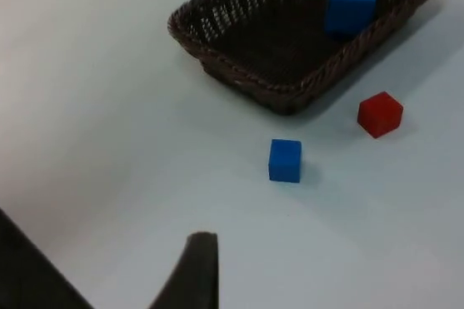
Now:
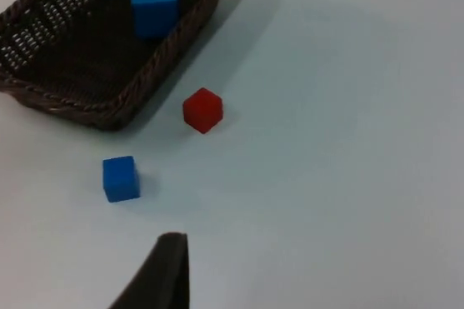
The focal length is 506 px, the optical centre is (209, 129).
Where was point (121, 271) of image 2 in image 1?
[270, 246]
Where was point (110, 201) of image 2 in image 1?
[271, 178]
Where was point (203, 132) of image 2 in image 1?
[375, 137]
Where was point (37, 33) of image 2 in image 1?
[233, 11]
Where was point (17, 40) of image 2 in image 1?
[215, 14]
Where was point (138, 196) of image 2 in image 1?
[298, 181]
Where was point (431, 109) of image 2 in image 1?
out of view
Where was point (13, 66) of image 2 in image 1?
[207, 37]
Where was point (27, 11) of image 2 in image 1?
out of view
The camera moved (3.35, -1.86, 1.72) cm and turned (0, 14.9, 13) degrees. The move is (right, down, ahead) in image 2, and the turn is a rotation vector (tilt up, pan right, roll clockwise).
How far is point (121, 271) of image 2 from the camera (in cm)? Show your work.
Same point in image 1: (270, 246)
Lens distortion: small
With the camera's turn undone = (270, 246) rotated by (0, -14.9, -13) degrees = (164, 244)
Disparity in x = 164 - 121 = 43 px
Pixels from centre = 164 - 209 = -45 px
Depth = (focal length * move right - pixels from centre * move ahead) / disparity = (506 * 3.35 - (-45) * 1.72) / 43 = (1695.1 - (-77.4)) / 43 = 1772.5 / 43 = 41.2 cm
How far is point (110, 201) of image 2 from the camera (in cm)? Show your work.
Same point in image 1: (271, 178)
Lens distortion: small
With the camera's turn undone = (271, 178) rotated by (0, -14.9, -13) degrees = (149, 178)
Disparity in x = 149 - 110 = 39 px
Pixels from centre = 149 - 209 = -60 px
Depth = (focal length * move right - pixels from centre * move ahead) / disparity = (506 * 3.35 - (-60) * 1.72) / 39 = (1695.1 - (-103.2)) / 39 = 1798.3 / 39 = 46.1 cm
